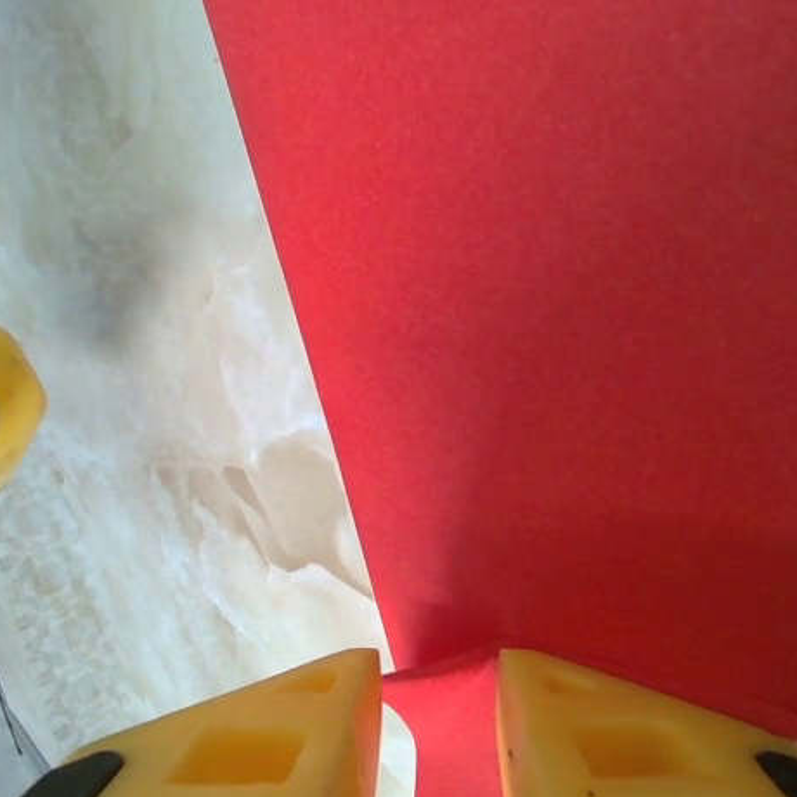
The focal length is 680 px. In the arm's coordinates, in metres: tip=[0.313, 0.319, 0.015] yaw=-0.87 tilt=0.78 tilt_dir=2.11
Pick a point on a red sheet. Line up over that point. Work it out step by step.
Red sheet: pixel (636, 264)
Spot straight below the gripper: (451, 675)
Gap right in the image ≈ 0.022 m
Gap up in the image ≈ 0.057 m
Image right, in the arm's axes = (cos(yaw), sin(yaw)) = (cos(-0.87), sin(-0.87)) = (0.645, -0.764)
Image up, in the arm's axes = (-sin(yaw), cos(yaw)) = (0.764, 0.645)
Move = gap right × image right + gap up × image up = 0.022 × (0.645, -0.764) + 0.057 × (0.764, 0.645) = (0.058, 0.020) m
Goal = tip + move = (0.313, 0.319) + (0.058, 0.020) = (0.371, 0.339) m
Length of the move = √(0.058² + 0.020²) = 0.061 m
Already lined up (within 0.02 m)? 0.061 ≥ 0.02, so no
